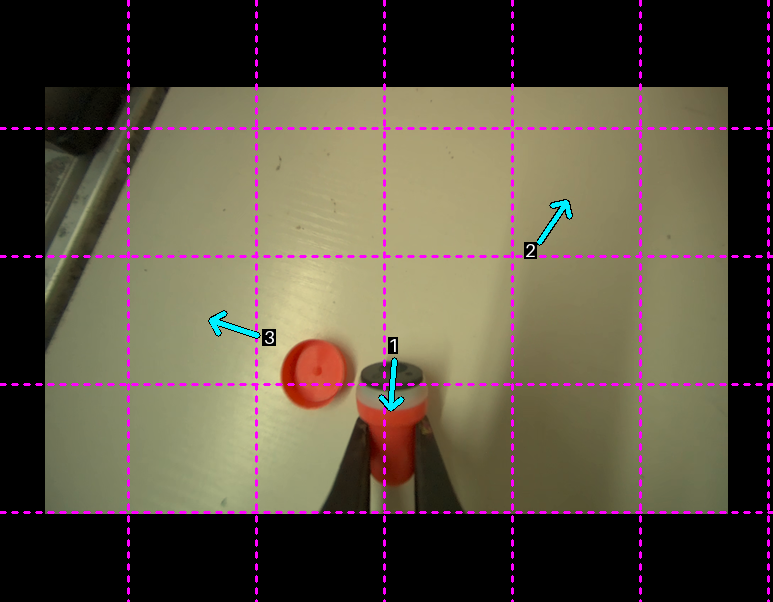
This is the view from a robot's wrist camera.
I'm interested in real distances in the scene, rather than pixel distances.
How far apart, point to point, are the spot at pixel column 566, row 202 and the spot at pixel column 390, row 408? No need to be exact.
12 centimetres.

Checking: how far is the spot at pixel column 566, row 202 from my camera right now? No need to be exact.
11 centimetres.

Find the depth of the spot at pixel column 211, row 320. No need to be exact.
11 centimetres.

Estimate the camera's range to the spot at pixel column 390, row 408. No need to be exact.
8 centimetres.

